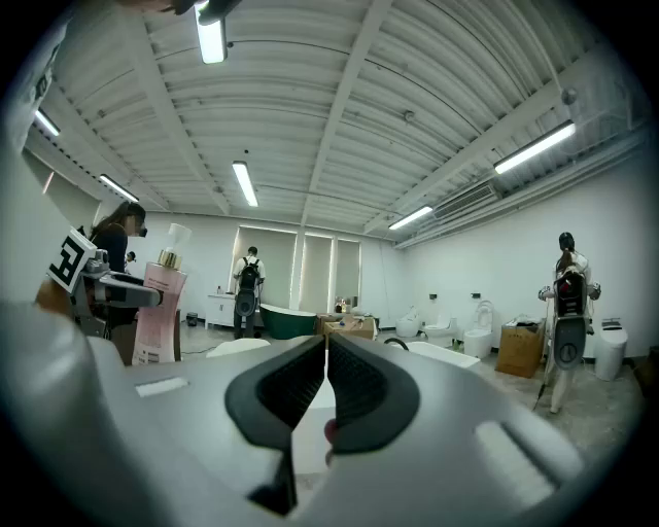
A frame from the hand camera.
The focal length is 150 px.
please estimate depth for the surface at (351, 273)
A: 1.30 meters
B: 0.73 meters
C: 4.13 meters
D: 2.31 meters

C

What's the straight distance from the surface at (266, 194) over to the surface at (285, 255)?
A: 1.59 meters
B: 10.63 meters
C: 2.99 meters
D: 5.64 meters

A

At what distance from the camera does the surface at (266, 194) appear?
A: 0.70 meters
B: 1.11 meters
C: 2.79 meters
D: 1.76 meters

C

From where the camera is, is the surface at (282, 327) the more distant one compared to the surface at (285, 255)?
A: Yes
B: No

B

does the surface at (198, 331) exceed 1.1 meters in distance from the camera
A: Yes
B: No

A

